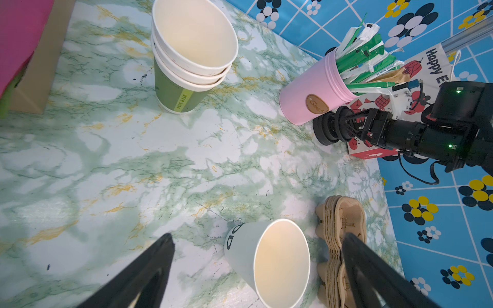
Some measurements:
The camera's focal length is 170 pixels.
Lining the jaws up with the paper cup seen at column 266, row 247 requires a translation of 1 in to the right and 7 in down.
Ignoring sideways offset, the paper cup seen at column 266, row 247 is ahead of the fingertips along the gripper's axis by 5 in.
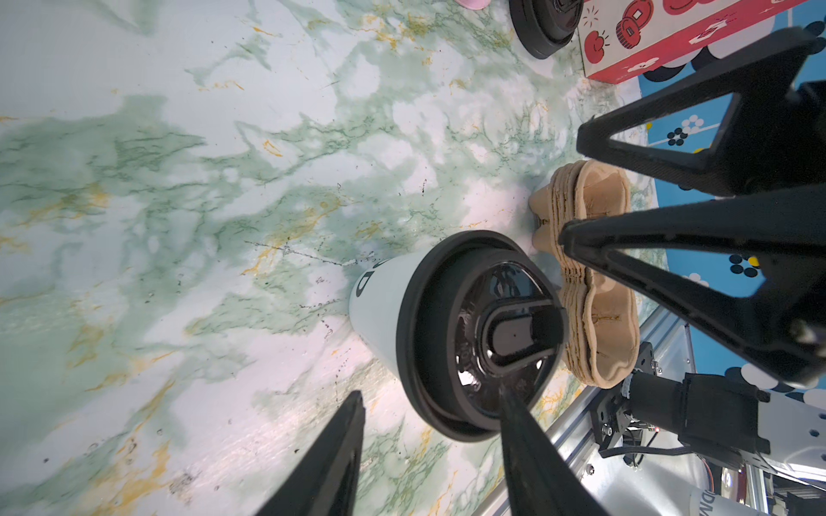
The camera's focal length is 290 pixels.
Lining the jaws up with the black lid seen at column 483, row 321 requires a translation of 1 in to the right and 0 in up.
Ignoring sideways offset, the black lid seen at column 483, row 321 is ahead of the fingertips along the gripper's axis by 1 in.
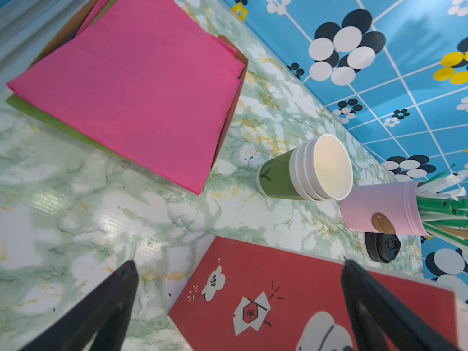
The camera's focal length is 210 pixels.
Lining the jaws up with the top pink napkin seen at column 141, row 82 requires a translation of 5 in to the left and 2 in up.
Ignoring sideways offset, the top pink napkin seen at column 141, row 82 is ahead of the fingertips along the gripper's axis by 8 in.
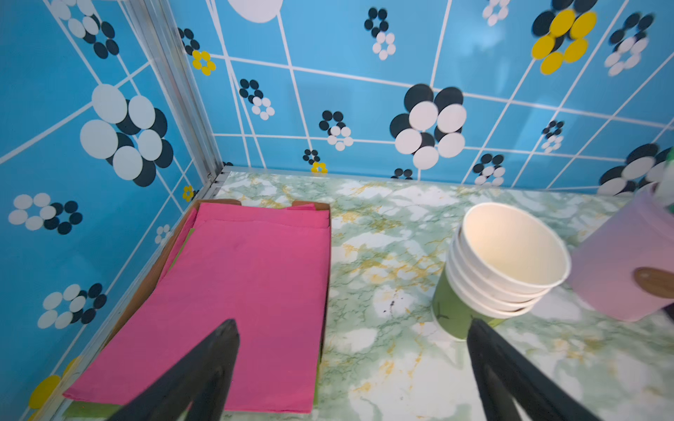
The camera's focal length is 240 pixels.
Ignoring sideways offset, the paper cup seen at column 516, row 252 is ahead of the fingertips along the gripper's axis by 5 in.
